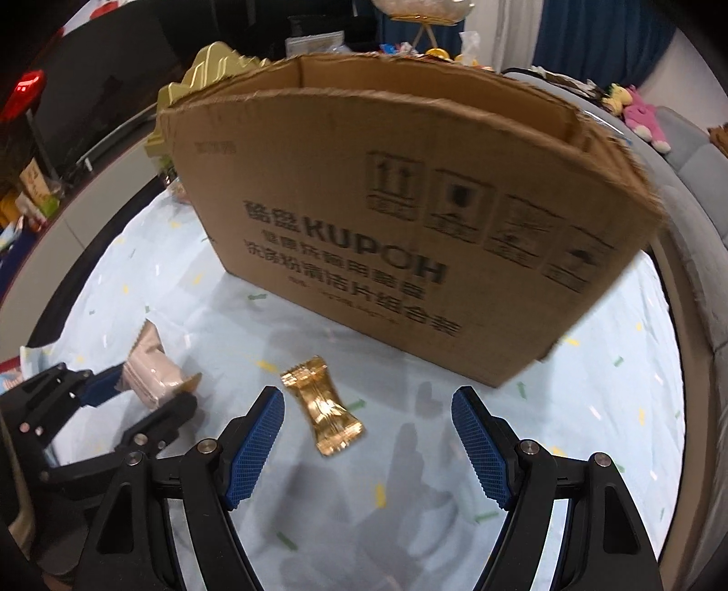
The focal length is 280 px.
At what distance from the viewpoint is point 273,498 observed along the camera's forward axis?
134 mm

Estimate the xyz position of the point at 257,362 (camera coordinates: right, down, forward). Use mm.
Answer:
(-76, 34, 180)

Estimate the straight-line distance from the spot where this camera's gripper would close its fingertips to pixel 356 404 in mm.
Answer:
43

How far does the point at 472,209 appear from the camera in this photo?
76 millimetres

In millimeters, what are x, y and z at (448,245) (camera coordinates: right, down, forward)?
(28, -23, 92)

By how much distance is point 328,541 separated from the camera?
121 mm

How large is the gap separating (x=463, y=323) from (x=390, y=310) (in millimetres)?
39

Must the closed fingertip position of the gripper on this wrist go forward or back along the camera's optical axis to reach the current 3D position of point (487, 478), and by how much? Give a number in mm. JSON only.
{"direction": "back", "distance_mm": 53}

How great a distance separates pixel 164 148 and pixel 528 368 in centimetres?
40.5

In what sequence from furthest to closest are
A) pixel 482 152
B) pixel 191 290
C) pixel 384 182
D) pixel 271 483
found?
pixel 191 290
pixel 271 483
pixel 384 182
pixel 482 152

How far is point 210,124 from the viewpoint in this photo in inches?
3.45

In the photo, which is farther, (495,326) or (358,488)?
(358,488)

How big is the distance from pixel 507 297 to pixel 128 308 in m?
0.312

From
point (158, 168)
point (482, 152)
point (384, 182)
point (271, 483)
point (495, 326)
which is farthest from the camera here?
point (158, 168)

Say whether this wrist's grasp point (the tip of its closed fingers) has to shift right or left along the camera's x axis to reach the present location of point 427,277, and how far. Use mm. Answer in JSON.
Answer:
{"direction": "right", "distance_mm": 23}

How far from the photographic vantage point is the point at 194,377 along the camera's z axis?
0.438ft

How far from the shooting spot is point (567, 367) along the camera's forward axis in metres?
0.174

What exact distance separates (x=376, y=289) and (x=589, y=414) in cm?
18.6

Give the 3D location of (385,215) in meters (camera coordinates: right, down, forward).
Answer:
(0.006, -0.034, 0.095)

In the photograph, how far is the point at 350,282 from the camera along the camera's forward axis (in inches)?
5.57

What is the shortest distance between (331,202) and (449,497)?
166mm

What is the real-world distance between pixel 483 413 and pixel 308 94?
0.125 metres

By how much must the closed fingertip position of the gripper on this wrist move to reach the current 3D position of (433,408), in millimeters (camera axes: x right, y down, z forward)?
(39, 22, 35)

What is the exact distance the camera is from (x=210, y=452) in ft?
0.228

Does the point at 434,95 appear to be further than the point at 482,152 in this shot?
Yes

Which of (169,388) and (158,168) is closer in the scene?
(169,388)

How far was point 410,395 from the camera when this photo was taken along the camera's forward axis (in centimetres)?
16.9
